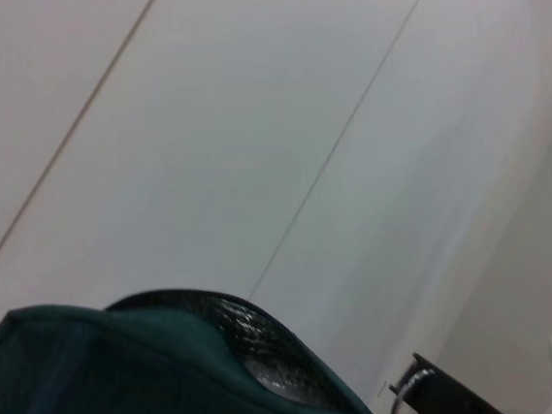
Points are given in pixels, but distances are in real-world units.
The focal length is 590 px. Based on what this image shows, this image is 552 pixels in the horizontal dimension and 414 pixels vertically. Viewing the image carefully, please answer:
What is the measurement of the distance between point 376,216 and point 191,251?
0.413m

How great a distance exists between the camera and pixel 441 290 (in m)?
1.387

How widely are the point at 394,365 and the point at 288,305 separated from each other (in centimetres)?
57.1

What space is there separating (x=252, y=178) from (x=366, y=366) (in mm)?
674

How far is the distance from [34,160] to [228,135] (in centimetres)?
21.1

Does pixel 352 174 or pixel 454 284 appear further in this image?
pixel 454 284

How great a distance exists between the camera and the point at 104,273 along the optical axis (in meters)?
0.566

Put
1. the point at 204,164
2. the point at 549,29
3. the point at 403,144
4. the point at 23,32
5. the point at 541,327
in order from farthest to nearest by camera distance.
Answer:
the point at 541,327
the point at 549,29
the point at 403,144
the point at 204,164
the point at 23,32

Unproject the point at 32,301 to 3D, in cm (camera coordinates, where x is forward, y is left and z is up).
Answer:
(51.5, 21.0, -8.2)

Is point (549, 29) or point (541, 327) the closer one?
point (549, 29)

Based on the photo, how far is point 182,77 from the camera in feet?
1.777

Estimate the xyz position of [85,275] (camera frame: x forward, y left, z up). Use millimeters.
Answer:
(549, 176, -64)

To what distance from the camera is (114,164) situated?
0.524 metres

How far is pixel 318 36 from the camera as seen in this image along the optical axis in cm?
66.6

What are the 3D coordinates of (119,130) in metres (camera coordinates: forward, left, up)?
(0.512, 0.134, 0.066)

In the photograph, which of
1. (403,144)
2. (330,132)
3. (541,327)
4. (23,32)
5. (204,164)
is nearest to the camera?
(23,32)

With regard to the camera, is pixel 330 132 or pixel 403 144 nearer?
pixel 330 132

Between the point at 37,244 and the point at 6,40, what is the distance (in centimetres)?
16.9

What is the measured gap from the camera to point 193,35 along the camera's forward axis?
0.532 metres

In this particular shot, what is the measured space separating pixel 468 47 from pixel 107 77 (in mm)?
681

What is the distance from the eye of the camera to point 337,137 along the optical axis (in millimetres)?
779

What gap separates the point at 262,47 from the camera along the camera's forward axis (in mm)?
604

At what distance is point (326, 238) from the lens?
87.2 cm
